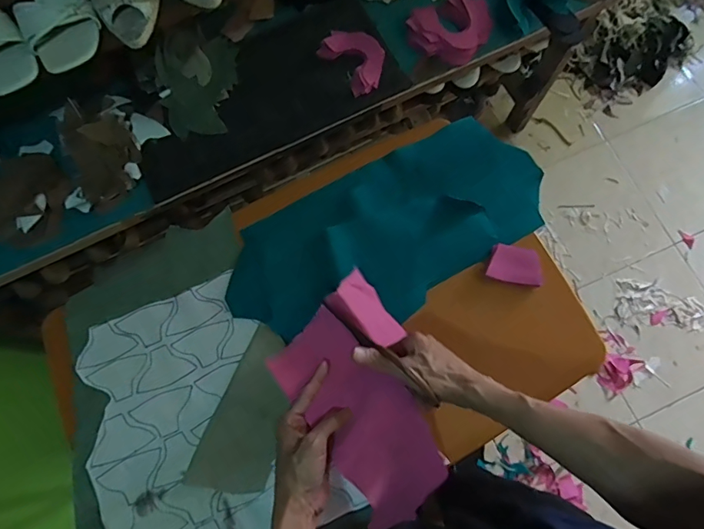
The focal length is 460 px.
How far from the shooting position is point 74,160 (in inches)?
33.56

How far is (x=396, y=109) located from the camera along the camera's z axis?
42.63 inches

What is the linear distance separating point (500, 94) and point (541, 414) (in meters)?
1.390

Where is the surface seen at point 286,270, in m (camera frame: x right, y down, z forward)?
(-0.098, 0.009, 0.693)

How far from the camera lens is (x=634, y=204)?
1.467 metres

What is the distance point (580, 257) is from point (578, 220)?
0.118 meters

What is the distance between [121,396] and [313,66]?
73.0 cm

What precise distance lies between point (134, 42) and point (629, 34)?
5.289 ft

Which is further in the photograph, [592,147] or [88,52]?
[592,147]

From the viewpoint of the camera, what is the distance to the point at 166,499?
625 mm

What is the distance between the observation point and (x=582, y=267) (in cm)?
144.1

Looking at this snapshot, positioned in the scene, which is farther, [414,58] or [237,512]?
[414,58]

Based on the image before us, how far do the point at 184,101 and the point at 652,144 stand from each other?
1471 mm

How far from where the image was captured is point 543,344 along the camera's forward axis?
0.682 meters

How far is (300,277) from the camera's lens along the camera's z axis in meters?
0.689

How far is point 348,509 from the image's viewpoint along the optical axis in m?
0.608

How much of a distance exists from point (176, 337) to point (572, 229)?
1.244 m

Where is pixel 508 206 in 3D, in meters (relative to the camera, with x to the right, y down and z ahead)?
(0.243, -0.090, 0.719)

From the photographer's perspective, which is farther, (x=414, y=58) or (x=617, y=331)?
(x=617, y=331)

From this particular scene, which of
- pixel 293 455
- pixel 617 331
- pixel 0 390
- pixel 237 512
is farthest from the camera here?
pixel 617 331

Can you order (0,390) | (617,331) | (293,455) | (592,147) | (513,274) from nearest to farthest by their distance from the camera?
(293,455)
(513,274)
(0,390)
(617,331)
(592,147)

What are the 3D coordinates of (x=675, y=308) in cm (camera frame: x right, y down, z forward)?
(97.0, 13.2, 138.6)

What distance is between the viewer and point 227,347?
68.2 centimetres
